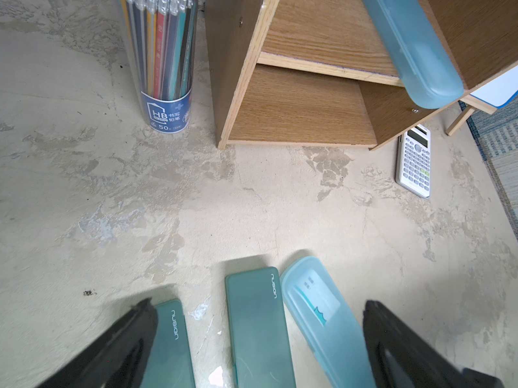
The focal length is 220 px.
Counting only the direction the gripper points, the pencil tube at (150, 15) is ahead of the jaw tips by 6 in.
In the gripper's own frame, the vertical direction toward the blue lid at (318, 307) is down.
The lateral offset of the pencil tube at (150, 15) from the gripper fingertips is 3 in left.
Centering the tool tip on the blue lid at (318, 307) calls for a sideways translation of 3 in right.
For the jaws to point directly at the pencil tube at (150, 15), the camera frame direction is up.
